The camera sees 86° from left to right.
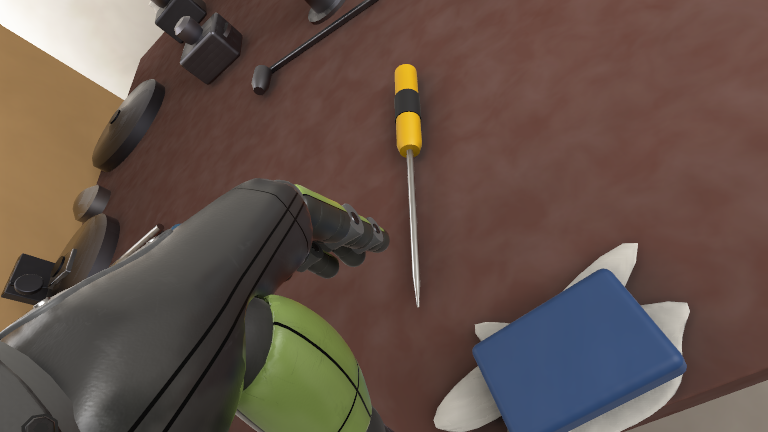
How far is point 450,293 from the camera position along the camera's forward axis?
38.5 cm

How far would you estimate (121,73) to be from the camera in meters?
2.23

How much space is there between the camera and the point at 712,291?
0.879ft

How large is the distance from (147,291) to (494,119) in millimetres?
422

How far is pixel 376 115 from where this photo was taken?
58.5cm

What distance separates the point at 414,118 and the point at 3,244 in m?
1.41

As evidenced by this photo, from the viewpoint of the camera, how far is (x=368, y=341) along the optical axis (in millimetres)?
417

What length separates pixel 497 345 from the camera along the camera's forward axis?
0.934 ft

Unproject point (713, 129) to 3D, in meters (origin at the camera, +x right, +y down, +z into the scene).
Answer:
(0.249, -0.065, 0.311)

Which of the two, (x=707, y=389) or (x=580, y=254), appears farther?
(x=580, y=254)

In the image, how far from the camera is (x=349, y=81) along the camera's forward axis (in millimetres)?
674

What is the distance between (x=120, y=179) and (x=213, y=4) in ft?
2.50

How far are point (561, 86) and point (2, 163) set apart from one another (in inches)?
68.08

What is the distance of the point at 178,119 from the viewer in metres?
1.16

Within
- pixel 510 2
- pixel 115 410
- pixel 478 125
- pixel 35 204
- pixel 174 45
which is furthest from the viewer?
pixel 174 45

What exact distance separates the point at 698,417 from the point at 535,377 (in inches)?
33.64

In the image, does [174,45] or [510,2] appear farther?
[174,45]

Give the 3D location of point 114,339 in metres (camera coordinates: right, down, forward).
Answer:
(-0.044, 0.020, 0.068)

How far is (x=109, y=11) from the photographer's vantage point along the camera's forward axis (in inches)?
78.92

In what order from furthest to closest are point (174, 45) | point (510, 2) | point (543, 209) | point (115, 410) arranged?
point (174, 45), point (510, 2), point (543, 209), point (115, 410)

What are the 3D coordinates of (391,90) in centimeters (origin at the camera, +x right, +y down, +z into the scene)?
(1.1, -18.0, 59.0)

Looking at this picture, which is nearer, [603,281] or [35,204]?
[603,281]

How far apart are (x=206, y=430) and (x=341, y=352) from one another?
0.04m
